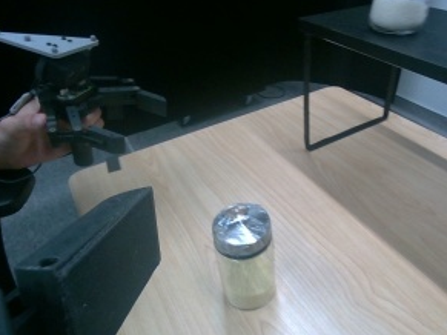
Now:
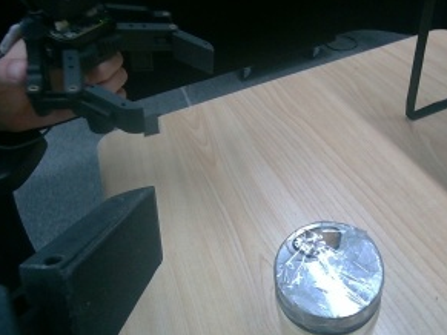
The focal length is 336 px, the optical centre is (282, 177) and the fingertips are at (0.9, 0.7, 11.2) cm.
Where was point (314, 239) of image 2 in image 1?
[234, 211]
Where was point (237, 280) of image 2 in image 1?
[189, 261]
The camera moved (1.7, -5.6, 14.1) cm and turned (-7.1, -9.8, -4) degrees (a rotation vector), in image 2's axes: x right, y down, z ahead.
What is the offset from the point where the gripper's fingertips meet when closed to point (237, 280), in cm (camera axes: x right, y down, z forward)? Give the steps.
In image 1: (189, 261)
Lens distortion: small
With the camera's turn undone = (189, 261) rotated by (7.1, 9.8, 4) degrees = (246, 212)
Shift in y = 212 − 280 = -68 px
Pixels from centre = 212 − 177 = 35 px
Depth = (focal length × move down − pixels from centre × move ahead) ÷ shift = (336 × (-5.6) − 35 × 14.1) ÷ (-68) = (-1881.6 − 493.5) ÷ (-68) = -2375.1 ÷ (-68) = 34.9 cm
Right of the camera = (x − centre x) × depth ÷ focal length = (237 − 282) × 34.9 ÷ 336 = -4.7 cm
Down from the camera = (y − centre y) × depth ÷ focal length = (280 − 177) × 34.9 ÷ 336 = 10.7 cm
From the fingertips = (right, down, depth) − fingertips = (-4.7, 10.7, 34.9) − (0.9, 0.7, 11.2) = (-5.6, 10.0, 23.7) cm
Between the fingers? no
